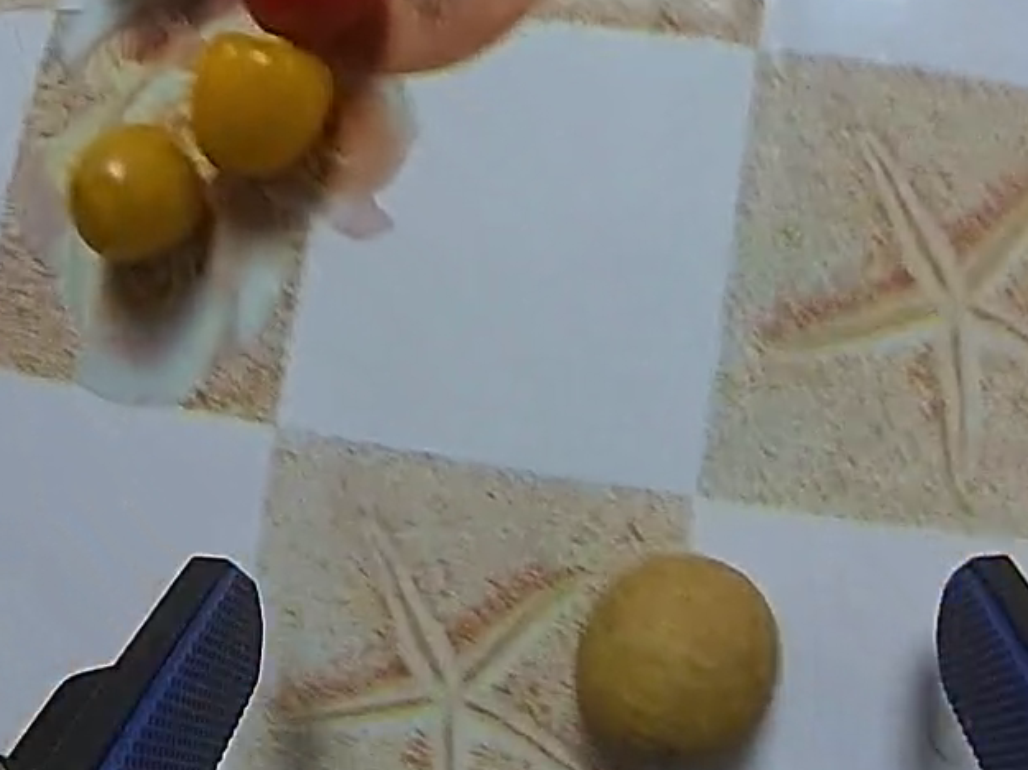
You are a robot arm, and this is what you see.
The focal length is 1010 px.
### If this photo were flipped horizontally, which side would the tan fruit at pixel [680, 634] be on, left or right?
Left

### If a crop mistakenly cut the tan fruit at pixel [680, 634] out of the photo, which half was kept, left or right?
Left

